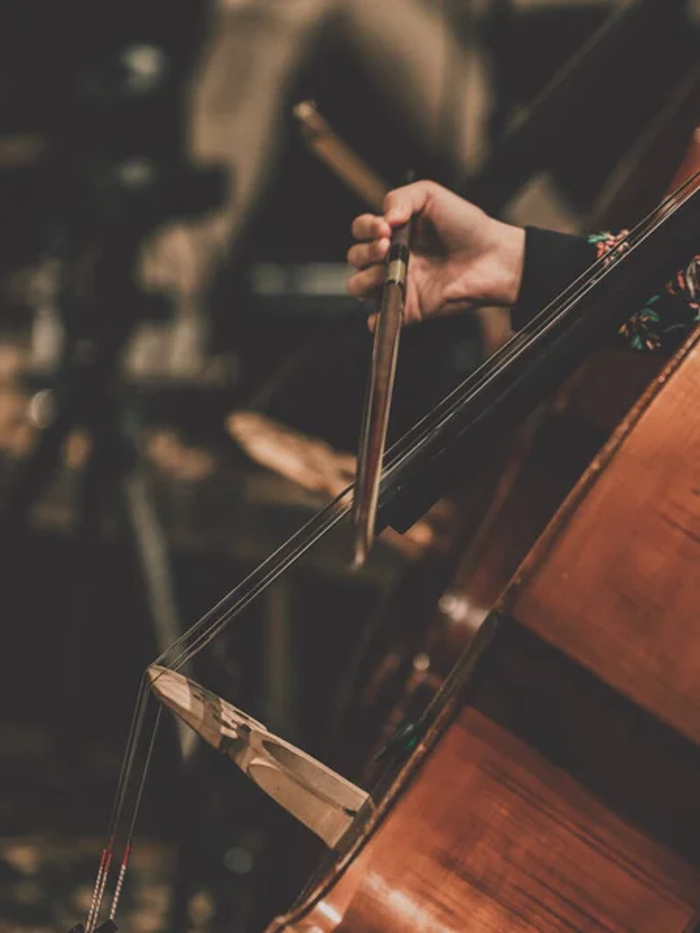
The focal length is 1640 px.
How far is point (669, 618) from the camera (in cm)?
112.0
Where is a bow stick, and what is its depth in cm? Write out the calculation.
Location: (381, 391)
Endpoints: (357, 565), (409, 220)
Size in the image = sqrt((409 - 357)**2 + (565 - 220)**2) = 349 px
Physical size ~ 23.0 cm
Distance from the camera = focal length * physical size / size in the image = 1640 * 23.0 / 349 = 108.1 cm
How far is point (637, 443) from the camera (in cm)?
112.1
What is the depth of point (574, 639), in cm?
112.7
